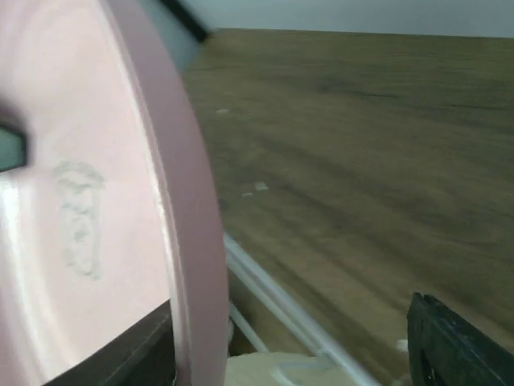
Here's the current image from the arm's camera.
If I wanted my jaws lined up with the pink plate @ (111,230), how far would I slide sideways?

left 6.4 cm

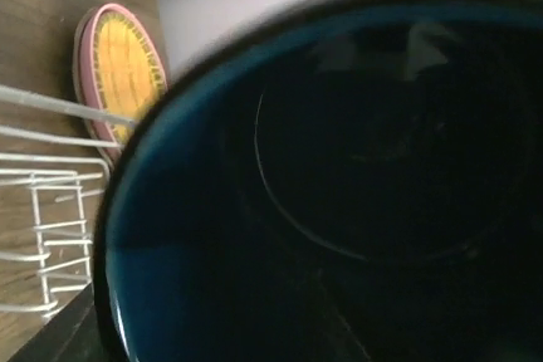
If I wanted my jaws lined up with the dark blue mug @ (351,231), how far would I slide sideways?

right 3.9 cm

